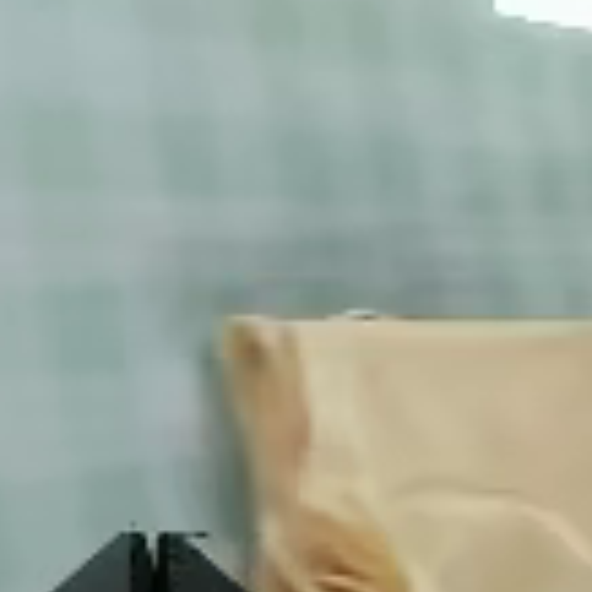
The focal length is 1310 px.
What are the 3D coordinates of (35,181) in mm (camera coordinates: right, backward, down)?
(-106, -528, -47)

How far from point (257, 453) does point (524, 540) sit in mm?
121

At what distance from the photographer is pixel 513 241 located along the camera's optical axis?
790 millimetres

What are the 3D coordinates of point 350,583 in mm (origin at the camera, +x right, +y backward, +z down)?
(23, -545, 121)

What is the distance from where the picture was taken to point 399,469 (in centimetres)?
57.0

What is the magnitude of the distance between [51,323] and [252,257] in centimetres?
12.8

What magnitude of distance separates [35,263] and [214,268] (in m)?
0.102

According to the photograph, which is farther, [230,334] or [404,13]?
[404,13]

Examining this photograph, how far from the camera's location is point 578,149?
87.4 cm

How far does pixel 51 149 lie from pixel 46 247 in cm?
4.3

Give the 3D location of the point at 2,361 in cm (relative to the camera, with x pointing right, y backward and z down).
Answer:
(-11.2, -49.4, 2.5)

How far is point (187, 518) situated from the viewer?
546 mm

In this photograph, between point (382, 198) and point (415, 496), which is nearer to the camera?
point (415, 496)

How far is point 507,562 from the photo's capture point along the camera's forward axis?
0.565 meters

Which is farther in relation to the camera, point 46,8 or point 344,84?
point 344,84

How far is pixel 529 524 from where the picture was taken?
1.883 feet

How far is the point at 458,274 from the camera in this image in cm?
73.9

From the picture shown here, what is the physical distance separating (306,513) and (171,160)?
169mm

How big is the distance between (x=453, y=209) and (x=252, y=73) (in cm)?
16.2

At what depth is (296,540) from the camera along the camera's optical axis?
554mm

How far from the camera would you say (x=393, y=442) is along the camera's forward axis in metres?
0.575
